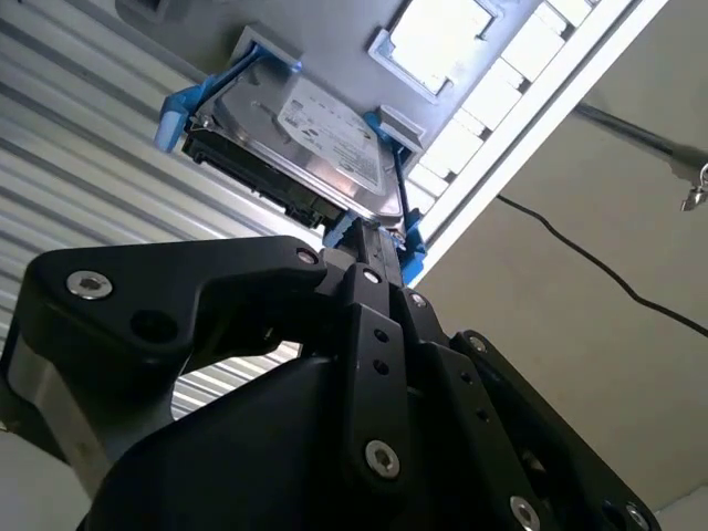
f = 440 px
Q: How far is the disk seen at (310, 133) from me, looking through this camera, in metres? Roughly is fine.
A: 0.20 m from the camera.
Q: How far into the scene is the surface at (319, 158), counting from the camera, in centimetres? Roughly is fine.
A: Depth: 19 cm.
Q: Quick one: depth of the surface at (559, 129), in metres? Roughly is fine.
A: 1.12 m or so.
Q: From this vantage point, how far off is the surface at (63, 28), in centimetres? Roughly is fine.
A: Looks like 28 cm.
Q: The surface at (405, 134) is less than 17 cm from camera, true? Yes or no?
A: No
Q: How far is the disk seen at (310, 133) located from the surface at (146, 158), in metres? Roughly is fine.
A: Close to 0.18 m.
